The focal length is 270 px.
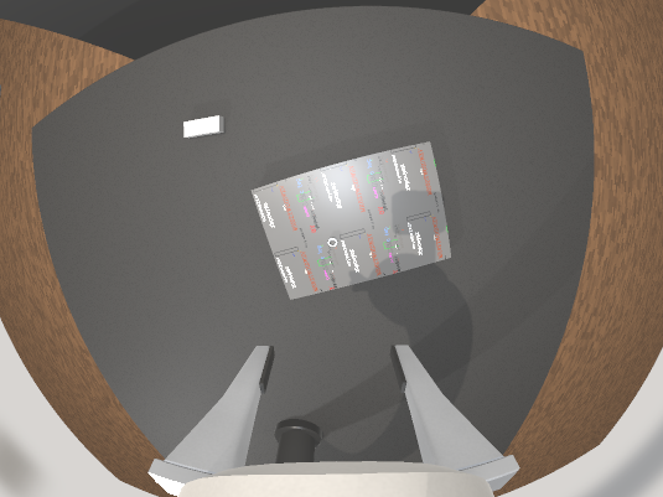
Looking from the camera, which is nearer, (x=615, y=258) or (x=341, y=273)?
(x=341, y=273)

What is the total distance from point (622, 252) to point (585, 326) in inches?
24.31

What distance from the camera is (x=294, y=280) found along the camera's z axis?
1.048 feet

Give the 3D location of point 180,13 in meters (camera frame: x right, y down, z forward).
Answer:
(-0.363, -0.563, 0.409)

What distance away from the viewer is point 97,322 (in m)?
0.378

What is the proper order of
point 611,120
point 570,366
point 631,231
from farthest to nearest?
point 570,366 → point 631,231 → point 611,120

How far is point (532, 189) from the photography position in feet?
0.964

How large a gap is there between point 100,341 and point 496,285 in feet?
2.355

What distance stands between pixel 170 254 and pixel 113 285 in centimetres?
15.2

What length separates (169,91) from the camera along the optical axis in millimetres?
263

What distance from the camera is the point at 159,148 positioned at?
286 mm

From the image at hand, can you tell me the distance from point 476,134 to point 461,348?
0.310 metres

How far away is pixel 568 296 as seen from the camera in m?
0.345

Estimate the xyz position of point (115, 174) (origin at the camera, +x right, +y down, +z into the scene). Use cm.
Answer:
(-30.7, -10.6, 29.5)

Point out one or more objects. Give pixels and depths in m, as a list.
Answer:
- block (203,127): 0.268 m
- book (362,217): 0.295 m

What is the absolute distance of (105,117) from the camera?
0.268 metres

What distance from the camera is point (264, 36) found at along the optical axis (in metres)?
0.245

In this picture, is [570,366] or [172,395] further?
[570,366]
